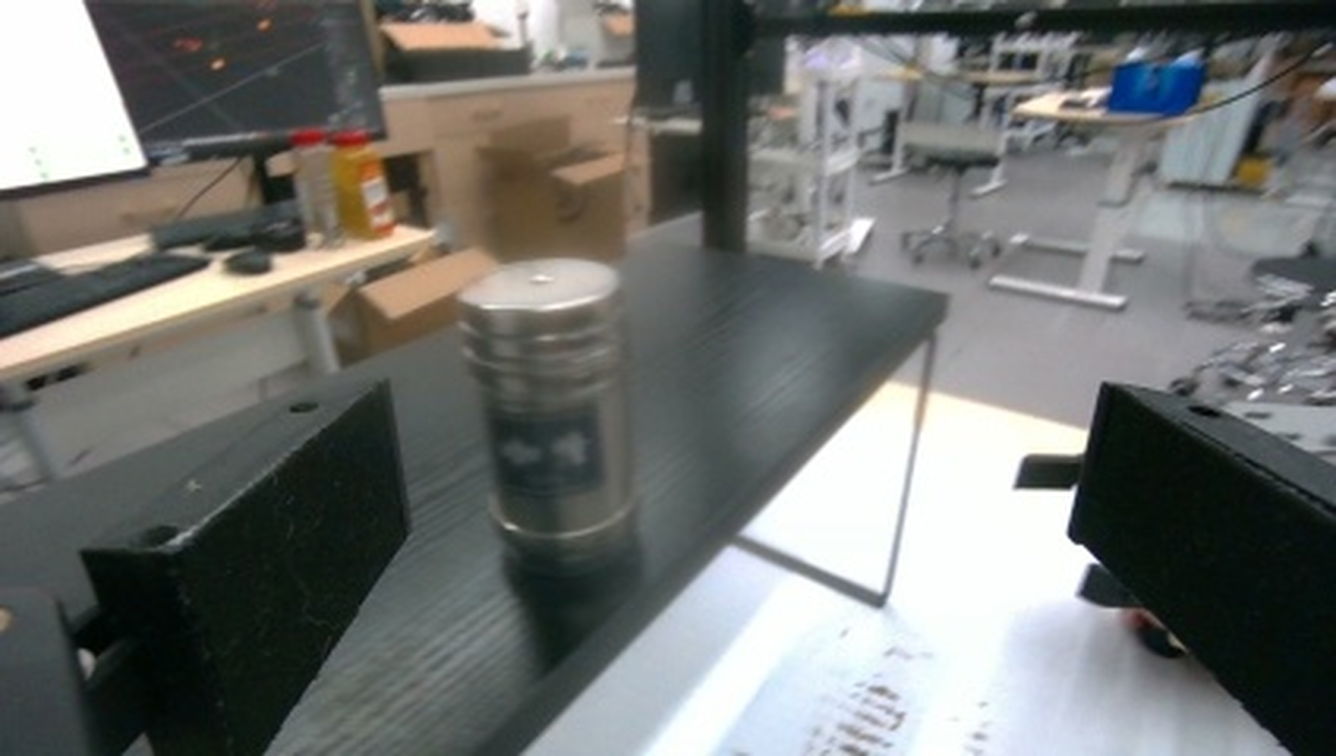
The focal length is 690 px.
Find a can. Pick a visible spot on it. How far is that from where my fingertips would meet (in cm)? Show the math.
Where the fingertips would meet: at (727, 424), depth ~ 11.4 cm
Can: at (546, 417), depth ~ 16.6 cm
Ahead = object depth - fingertip depth = 16.6 - 11.4 = 5.2 cm
Right of the fingertips ~ -3.9 cm
Down from the fingertips ~ 0.2 cm
Distance = sqrt(ahead**2 + right**2 + down**2) = sqrt(5.2**2 + (-3.9)**2 + 0.2**2) = 6.5 cm
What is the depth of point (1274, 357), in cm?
207.3
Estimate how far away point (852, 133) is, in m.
3.025
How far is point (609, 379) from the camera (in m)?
0.172
